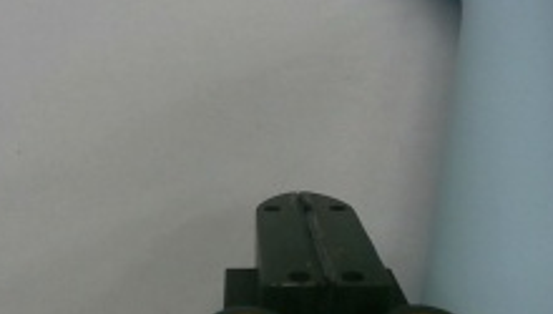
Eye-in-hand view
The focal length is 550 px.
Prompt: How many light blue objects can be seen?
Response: There is one light blue object.

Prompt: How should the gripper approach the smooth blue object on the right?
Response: Move right until more of it is in view, then open the jaws and close them gently on a part that fits between them.

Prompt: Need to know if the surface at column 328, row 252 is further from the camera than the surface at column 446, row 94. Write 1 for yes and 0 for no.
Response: 0

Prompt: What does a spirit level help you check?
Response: Whether a surface is level

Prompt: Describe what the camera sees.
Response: A dark gripper with small holes in its jaws points forward from the bottom of the view. Behind it is a plain, pale greyish surface. A smooth, light blue object runs along the right side and is cut off by the edge of the photo.

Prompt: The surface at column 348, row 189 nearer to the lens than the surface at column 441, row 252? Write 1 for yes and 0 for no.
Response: 0

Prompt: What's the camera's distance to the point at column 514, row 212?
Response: 9.4 cm

